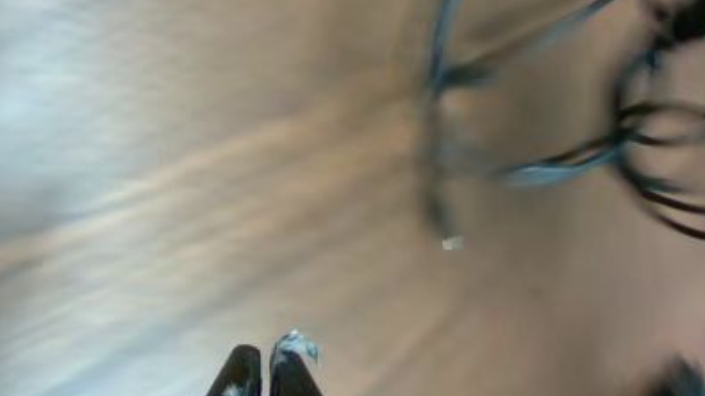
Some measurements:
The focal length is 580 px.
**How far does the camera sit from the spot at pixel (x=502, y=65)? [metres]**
About 0.414 m.

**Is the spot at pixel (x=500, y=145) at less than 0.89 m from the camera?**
Yep.

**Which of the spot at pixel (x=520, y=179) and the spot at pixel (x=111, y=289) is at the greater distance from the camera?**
The spot at pixel (x=520, y=179).

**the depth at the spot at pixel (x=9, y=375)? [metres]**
About 0.244 m.

